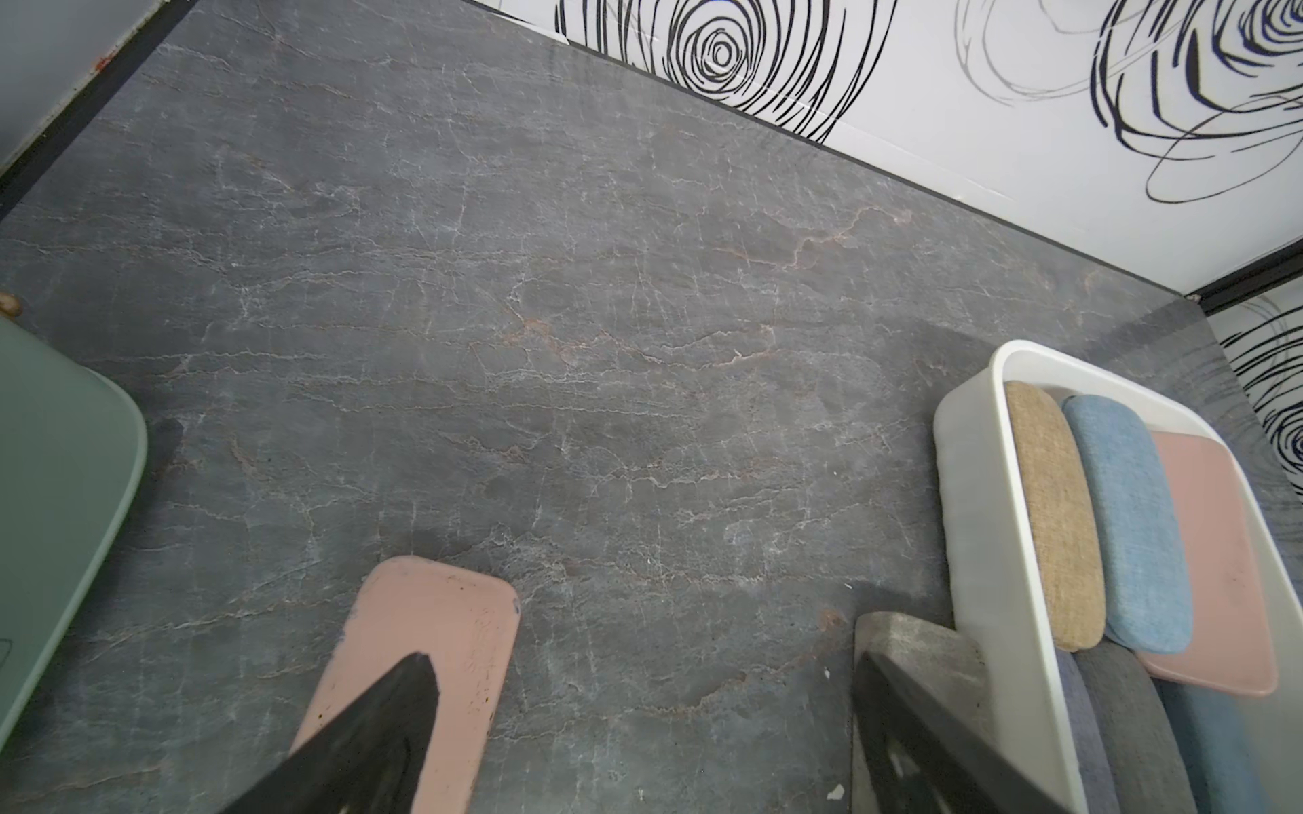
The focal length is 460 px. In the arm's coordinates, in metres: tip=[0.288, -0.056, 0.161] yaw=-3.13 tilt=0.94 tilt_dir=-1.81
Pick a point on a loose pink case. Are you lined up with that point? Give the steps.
Loose pink case: at (438, 635)
Spot straight below the gripper: (551, 650)
Gap right in the picture: about -0.052 m
Gap up in the picture: about 0.007 m
Picture right, in the arm's axes = (cos(yaw), sin(yaw)) = (cos(-3.13), sin(-3.13)) = (-1.000, -0.012)
Picture up, in the arm's axes = (-sin(yaw), cos(yaw)) = (0.012, -1.000)
Move = gap right * picture right + gap up * picture up = -0.052 * (-1.000, -0.012) + 0.007 * (0.012, -1.000) = (0.052, -0.006) m
New position = tip + move = (0.288, -0.056) + (0.052, -0.006) = (0.340, -0.062) m
Distance to move = sqrt(0.052^2 + (-0.006)^2) = 0.052 m
Lined up (within 0.02 m)? 0.052 >= 0.02, so no
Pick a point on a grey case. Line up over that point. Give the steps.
Grey case: at (911, 648)
Spot straight below the gripper: (551, 650)
Gap right in the picture: about 0.195 m
Gap up in the picture: about -0.001 m
Picture right, in the arm's axes = (cos(yaw), sin(yaw)) = (cos(-3.13), sin(-3.13)) = (-1.000, -0.012)
Picture up, in the arm's axes = (-sin(yaw), cos(yaw)) = (0.012, -1.000)
Move = gap right * picture right + gap up * picture up = 0.195 * (-1.000, -0.012) + (-0.001) * (0.012, -1.000) = (-0.195, -0.001) m
New position = tip + move = (0.288, -0.056) + (-0.195, -0.001) = (0.093, -0.057) m
Distance to move = sqrt((-0.195)^2 + (-0.001)^2) = 0.195 m
Lined up already (within 0.02 m)? 0.195 >= 0.02, so no
